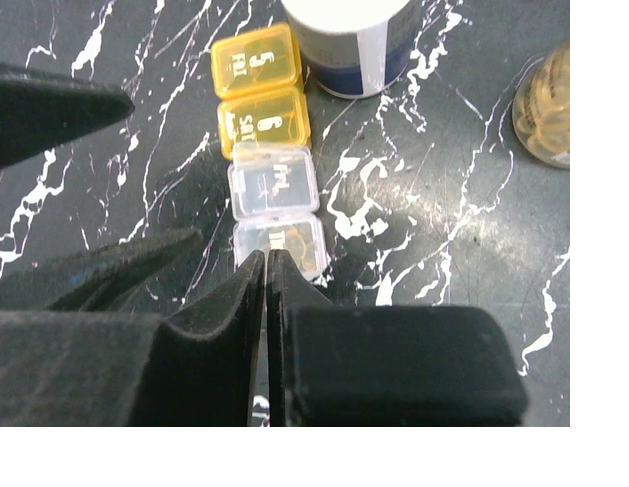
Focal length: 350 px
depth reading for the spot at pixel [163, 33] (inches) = 7.9
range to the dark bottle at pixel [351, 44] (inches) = 4.7
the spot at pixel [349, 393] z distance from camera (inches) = 1.2
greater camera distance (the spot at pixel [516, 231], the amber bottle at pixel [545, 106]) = spot at pixel [516, 231]
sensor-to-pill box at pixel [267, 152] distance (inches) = 6.1
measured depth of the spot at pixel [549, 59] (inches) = 4.9
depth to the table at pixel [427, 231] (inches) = 6.3
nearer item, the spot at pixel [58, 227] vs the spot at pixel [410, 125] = spot at pixel [410, 125]
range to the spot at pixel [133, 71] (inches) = 8.1
